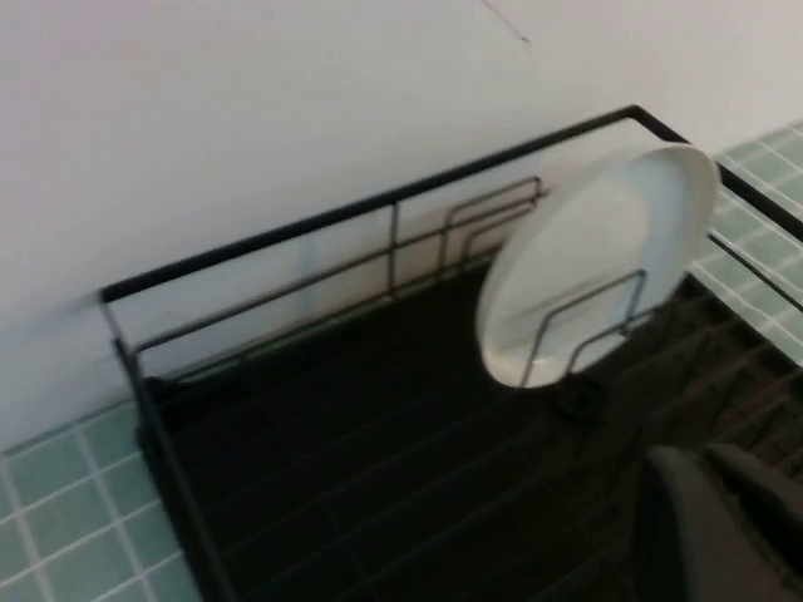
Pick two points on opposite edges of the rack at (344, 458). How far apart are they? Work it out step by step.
Physical size ≈ 44.5 cm
Edges: (168, 511), (736, 316)
Size in the image = √((736 - 168)² + (511 - 316)²) = 601 px
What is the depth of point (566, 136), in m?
0.543
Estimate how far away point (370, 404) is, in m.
0.534
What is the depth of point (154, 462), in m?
0.497
